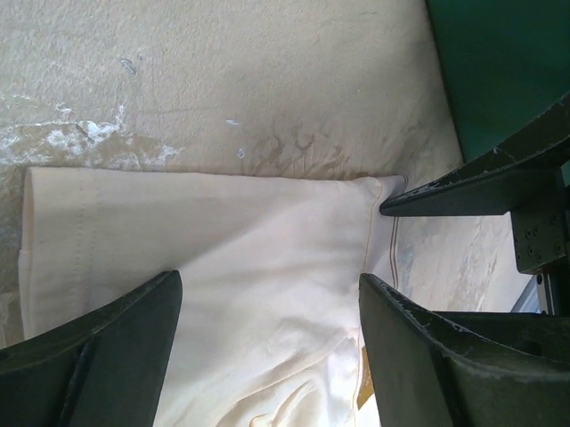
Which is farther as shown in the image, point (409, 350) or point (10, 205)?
point (10, 205)

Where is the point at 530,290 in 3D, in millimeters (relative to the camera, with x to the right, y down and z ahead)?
(392, 123, 606)

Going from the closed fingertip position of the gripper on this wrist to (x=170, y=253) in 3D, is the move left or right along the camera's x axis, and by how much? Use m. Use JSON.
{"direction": "left", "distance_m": 0.038}

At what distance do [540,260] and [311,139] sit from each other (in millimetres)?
134

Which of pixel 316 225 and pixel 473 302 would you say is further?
pixel 473 302

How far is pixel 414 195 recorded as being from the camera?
0.220m

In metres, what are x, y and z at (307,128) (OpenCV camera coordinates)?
(0.011, -0.041, 0.184)

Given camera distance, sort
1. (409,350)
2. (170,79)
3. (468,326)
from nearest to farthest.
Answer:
(409,350)
(170,79)
(468,326)

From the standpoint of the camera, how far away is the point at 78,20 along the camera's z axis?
11.1 cm

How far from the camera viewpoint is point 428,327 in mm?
89

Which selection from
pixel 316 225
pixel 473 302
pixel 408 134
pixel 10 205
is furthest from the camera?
pixel 473 302

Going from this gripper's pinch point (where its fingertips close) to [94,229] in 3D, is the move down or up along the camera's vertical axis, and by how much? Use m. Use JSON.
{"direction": "up", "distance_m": 0.020}

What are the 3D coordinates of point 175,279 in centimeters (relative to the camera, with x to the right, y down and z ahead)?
(-4.0, 2.4, 13.9)

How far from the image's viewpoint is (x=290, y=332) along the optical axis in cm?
20.7

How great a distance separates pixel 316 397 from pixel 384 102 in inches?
7.11

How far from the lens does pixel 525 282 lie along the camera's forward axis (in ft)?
1.885

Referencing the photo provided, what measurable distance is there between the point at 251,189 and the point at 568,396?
13.9 cm

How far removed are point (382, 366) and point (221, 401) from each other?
103 millimetres

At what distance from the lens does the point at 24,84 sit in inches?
4.17

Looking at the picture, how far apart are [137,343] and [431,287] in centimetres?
28.6

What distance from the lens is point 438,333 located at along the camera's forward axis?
86 mm

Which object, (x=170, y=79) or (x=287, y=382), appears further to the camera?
(x=287, y=382)

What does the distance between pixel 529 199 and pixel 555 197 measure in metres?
0.021

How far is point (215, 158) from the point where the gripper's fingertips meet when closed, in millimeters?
52

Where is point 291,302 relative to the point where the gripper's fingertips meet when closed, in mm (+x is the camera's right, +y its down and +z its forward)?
(10, 22, 56)

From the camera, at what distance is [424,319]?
0.310 ft

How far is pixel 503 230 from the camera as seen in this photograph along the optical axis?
17.34 inches
